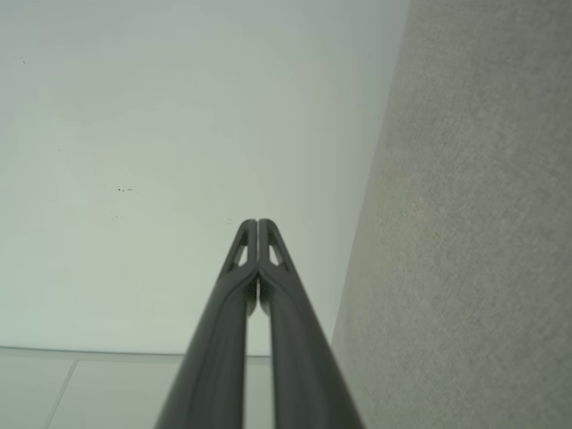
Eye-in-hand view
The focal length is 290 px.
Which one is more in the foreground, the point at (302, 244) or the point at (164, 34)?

The point at (164, 34).

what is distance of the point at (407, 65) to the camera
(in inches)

~11.7in.

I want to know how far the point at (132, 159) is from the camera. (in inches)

~24.3in.

